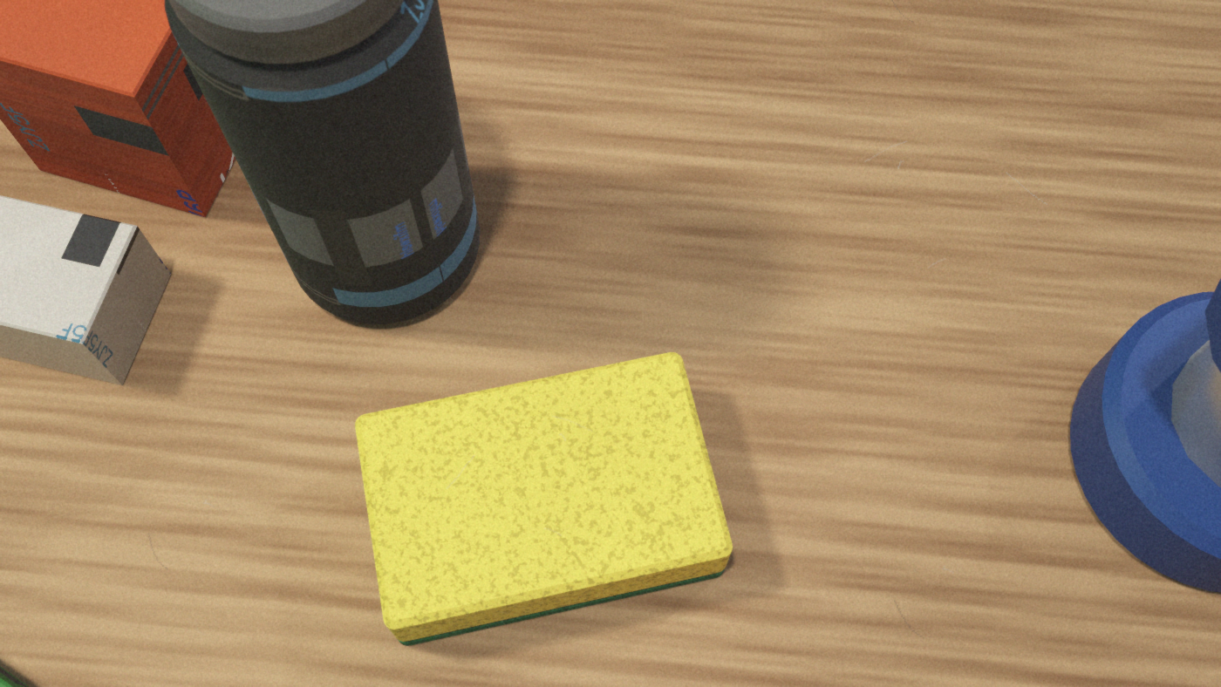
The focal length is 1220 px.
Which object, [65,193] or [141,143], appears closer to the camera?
[141,143]

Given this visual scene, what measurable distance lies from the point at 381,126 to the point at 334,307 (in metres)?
0.101

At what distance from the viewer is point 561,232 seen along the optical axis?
1.363 ft

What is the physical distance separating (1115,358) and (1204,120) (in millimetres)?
127

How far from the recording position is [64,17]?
0.363 meters

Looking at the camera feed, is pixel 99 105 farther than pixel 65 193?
No

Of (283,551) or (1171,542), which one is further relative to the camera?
(283,551)

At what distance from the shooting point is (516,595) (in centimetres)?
33.7

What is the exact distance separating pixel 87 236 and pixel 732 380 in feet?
0.674

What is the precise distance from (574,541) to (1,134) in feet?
0.843

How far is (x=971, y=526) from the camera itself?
37.4cm

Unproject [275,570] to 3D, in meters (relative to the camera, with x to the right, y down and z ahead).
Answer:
(-0.101, 0.068, 0.367)

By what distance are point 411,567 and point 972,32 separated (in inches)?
11.11

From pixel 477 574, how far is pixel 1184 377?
0.208 m

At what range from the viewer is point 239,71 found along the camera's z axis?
0.279m

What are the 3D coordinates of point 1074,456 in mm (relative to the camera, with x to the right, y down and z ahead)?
(143, 35, 378)

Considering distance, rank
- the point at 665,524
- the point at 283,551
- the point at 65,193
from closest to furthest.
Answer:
the point at 665,524 < the point at 283,551 < the point at 65,193

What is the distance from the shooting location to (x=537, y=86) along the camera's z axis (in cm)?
44.0

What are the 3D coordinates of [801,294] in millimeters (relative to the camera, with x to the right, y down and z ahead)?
(64, -16, 406)

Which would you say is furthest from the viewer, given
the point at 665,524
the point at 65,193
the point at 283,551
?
the point at 65,193

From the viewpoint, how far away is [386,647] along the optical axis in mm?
358

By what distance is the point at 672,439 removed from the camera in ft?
1.166

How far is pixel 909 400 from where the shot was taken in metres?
0.391
